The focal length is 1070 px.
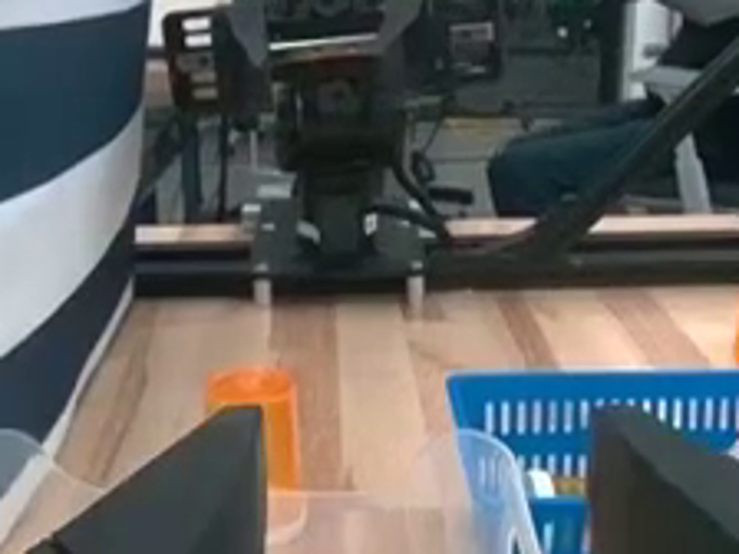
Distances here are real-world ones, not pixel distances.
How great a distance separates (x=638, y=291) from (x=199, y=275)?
1.025 ft

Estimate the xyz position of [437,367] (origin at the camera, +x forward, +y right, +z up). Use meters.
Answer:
(0.641, 0.040, -0.054)

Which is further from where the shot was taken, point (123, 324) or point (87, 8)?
point (123, 324)

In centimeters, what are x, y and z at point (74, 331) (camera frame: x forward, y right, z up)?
(51.7, -14.4, -2.6)

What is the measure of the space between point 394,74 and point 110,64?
0.16 metres

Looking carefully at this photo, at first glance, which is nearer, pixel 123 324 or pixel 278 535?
pixel 278 535

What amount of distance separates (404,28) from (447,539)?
270 mm

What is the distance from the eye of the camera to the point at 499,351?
66.3 cm

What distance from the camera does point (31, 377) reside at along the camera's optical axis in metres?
0.45

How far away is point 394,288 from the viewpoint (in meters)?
0.77

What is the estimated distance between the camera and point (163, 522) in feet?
0.25

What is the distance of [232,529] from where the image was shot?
8.3cm

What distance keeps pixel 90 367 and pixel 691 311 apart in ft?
1.30

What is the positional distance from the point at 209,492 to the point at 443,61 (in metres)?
0.52

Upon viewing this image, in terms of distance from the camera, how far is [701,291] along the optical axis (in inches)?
29.92

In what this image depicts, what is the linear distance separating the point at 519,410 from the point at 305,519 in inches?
4.20

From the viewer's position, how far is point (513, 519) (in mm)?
342

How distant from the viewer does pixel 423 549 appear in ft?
1.49

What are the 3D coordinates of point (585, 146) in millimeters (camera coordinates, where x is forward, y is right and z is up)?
(2464, 494, 299)

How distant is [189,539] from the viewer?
7.5cm
